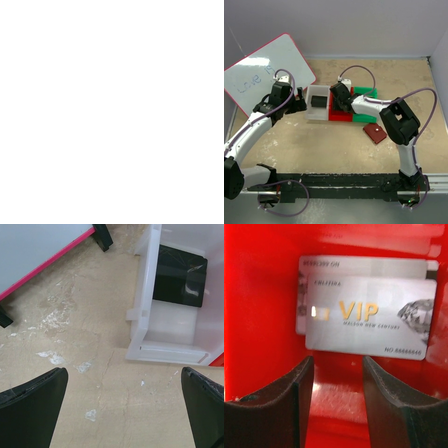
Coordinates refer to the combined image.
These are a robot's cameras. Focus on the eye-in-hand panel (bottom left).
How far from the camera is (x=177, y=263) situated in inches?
10.78

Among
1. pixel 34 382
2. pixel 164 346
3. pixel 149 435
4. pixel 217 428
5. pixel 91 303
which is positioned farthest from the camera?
pixel 149 435

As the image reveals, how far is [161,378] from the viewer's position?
0.965 ft

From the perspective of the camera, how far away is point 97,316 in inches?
10.85

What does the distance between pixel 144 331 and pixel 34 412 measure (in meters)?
0.134

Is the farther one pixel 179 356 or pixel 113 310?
pixel 113 310

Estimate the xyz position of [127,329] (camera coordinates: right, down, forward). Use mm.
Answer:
(22, -9, 283)

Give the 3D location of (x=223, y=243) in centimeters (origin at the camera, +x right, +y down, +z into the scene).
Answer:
(14.5, -12.1, 24.9)

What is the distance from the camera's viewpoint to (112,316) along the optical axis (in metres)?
0.278

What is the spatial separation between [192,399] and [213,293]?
194mm

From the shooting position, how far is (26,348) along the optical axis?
0.267 m

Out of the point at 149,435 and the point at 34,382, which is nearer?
the point at 34,382

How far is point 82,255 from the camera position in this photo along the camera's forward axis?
0.878 feet

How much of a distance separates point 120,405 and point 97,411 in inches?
1.36

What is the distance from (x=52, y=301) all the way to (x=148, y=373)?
0.542 feet

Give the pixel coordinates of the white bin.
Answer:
[169,323]

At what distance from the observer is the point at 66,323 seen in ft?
0.889

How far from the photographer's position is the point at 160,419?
29.9 cm
